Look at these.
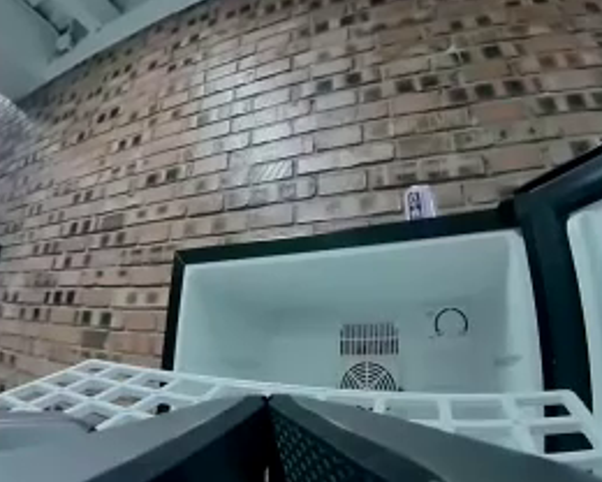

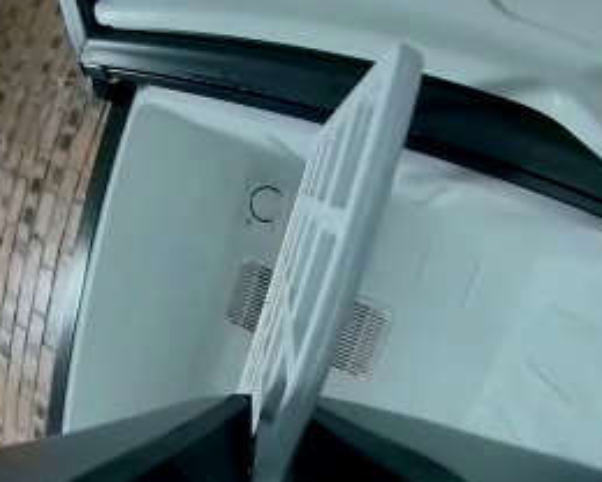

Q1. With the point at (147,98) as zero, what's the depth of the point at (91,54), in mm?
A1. -56 mm.

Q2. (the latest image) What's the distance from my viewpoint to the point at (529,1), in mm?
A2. 100 mm.

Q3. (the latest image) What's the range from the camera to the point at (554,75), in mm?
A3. 106 mm.

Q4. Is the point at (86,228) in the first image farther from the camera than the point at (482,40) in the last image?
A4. Yes.

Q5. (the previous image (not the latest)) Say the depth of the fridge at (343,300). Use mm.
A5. 501 mm.

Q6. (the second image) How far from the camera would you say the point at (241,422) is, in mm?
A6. 98 mm.

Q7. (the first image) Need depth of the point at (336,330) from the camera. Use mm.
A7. 534 mm.

